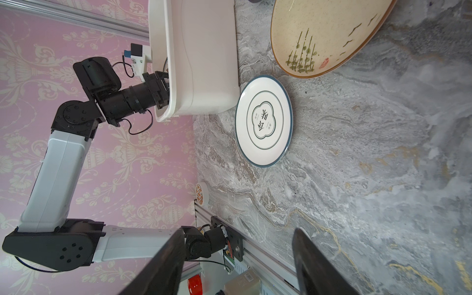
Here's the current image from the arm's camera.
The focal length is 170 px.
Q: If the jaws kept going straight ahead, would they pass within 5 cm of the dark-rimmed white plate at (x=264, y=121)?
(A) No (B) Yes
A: A
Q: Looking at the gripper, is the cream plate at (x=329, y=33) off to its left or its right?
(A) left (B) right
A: B
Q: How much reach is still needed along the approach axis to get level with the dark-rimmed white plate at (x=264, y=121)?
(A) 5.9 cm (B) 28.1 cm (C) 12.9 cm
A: B
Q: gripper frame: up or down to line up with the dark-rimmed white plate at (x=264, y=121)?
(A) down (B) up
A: A
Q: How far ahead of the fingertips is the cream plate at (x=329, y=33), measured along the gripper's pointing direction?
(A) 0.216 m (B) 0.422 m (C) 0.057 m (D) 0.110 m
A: A
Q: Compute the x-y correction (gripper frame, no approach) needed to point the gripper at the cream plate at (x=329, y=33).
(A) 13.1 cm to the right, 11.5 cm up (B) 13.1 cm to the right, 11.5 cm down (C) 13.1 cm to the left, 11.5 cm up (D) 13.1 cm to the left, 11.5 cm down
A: A
